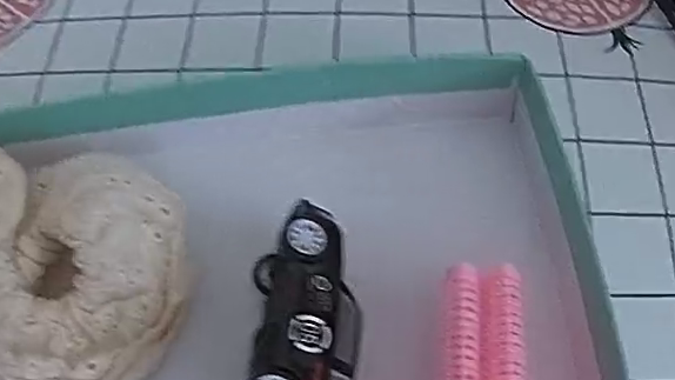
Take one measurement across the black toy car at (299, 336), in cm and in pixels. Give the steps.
Actual size ≈ 2.6 cm
Opposite edges: (259, 328), (357, 348)
Size in the image = √((357 - 259)² + (348 - 328)²) = 100 px
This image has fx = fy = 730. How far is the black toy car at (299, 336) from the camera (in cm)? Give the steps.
Distance from the camera = focal length × actual size / size in the image = 730 × 2.6 / 100 = 19.0 cm
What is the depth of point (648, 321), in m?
0.202
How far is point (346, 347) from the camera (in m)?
0.184
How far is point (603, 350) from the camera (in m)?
0.176
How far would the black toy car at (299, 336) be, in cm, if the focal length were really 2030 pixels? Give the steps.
Distance from the camera = focal length × actual size / size in the image = 2030 × 2.6 / 100 = 52.8 cm
